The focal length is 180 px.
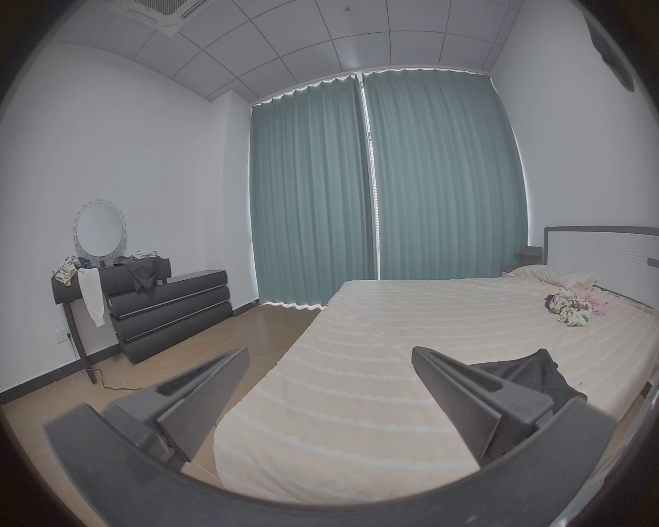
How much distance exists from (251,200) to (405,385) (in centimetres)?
245.9

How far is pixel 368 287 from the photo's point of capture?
1327 millimetres

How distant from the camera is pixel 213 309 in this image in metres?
1.634

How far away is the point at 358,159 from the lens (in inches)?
68.66

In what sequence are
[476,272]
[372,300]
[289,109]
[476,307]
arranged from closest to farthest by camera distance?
[476,307], [372,300], [476,272], [289,109]

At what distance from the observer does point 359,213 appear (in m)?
1.831

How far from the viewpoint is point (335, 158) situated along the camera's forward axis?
1.811 m

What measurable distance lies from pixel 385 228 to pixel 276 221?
1.288 meters

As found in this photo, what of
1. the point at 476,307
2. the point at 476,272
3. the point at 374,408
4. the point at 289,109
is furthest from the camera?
the point at 289,109

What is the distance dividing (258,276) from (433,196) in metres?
2.294

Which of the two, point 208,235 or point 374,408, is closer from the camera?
point 374,408

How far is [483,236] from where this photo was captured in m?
1.492

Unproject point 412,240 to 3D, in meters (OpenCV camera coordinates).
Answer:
(0.854, -0.239, 1.720)

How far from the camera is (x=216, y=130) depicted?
166.2 cm

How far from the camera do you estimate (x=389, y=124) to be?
62.40 inches

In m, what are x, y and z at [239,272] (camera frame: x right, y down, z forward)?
(-1.080, 0.113, 2.023)

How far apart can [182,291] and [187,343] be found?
18.31 inches

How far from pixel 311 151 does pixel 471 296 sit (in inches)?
82.08

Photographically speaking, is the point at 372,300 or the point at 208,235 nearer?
the point at 372,300

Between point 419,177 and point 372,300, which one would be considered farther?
point 419,177

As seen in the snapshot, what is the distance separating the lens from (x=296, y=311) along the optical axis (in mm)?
2080

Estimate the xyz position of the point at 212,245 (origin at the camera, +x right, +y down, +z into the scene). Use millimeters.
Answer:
(-1353, -212, 1854)

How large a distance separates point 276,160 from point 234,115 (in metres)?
0.883
